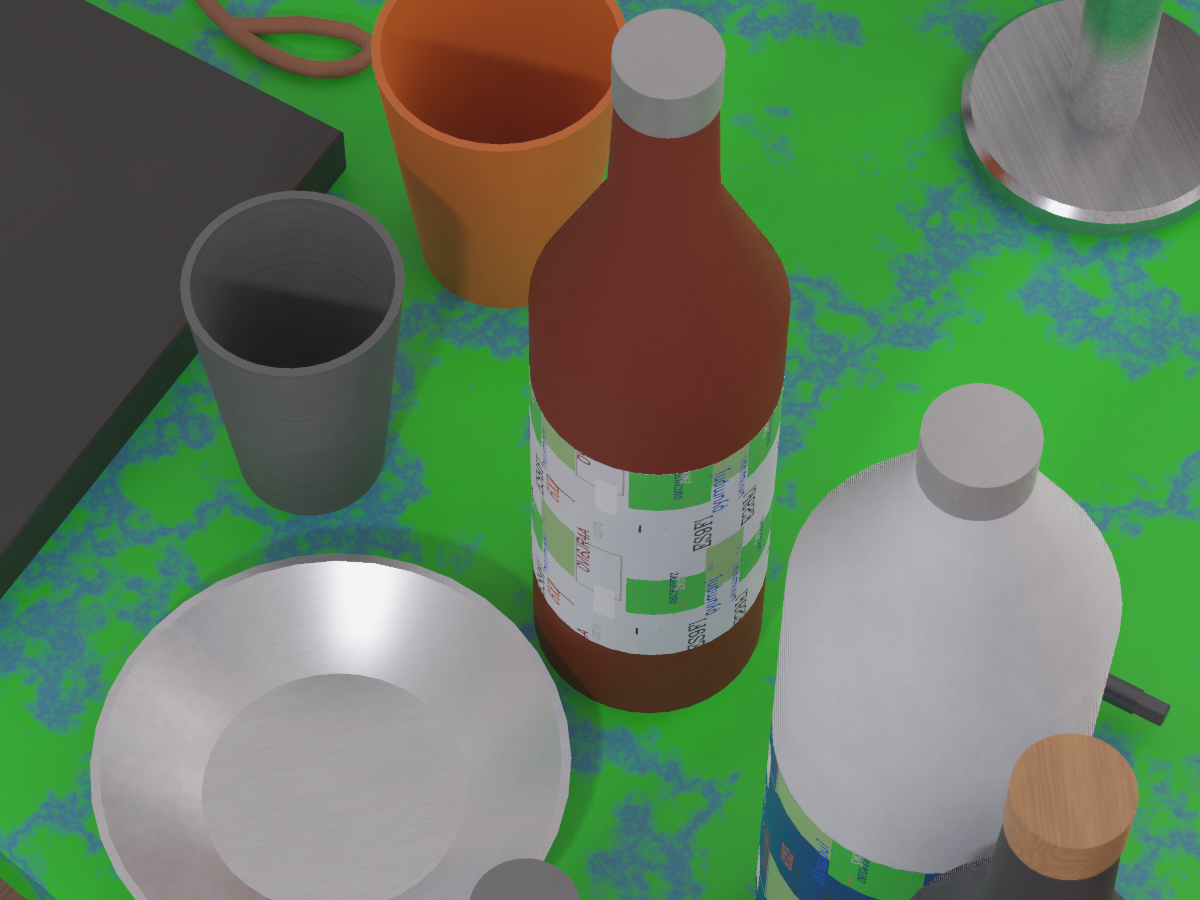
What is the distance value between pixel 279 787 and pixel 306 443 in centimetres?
11.1

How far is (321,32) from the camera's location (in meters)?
1.361

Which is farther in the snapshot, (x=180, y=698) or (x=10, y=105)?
(x=10, y=105)

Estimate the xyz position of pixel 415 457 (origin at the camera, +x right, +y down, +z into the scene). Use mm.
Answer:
(-63, 3, 1271)

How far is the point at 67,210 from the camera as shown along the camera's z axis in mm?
1296

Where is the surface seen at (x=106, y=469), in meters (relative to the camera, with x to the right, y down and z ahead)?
(-0.167, 0.007, 1.268)

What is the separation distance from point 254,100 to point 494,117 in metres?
0.087

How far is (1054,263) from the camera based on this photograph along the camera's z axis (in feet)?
4.314

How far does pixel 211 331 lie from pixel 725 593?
0.626 feet

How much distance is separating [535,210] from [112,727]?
0.725 feet

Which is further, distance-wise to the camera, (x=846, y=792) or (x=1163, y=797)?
(x=1163, y=797)

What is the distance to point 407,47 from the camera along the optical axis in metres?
1.255

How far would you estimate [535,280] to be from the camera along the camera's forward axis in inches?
42.50

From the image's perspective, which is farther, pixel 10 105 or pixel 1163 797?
pixel 10 105

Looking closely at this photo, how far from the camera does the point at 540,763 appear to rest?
1189 millimetres

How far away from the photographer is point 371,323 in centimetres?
123.3

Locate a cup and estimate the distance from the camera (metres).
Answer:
[495,99], 1.301 metres

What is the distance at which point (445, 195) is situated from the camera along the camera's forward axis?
1.239 meters
